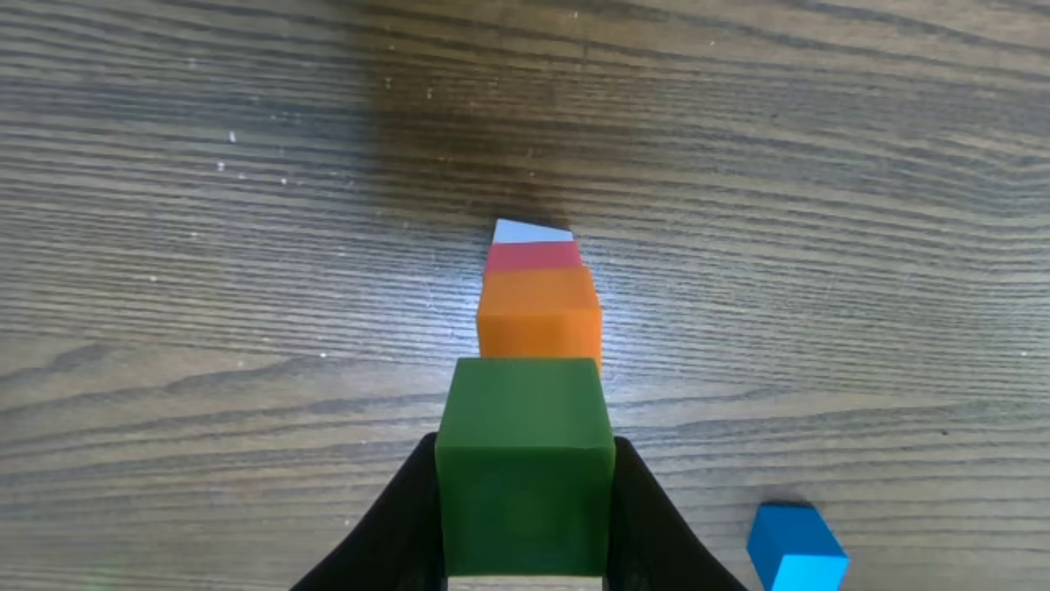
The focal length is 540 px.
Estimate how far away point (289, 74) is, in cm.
16.4
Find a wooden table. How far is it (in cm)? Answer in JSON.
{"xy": [197, 196], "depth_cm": 17.9}
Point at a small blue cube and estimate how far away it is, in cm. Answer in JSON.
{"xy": [796, 544], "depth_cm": 21.0}
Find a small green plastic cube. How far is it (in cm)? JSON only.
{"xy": [525, 452], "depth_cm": 8.0}
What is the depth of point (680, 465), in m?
0.22
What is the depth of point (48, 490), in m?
0.23
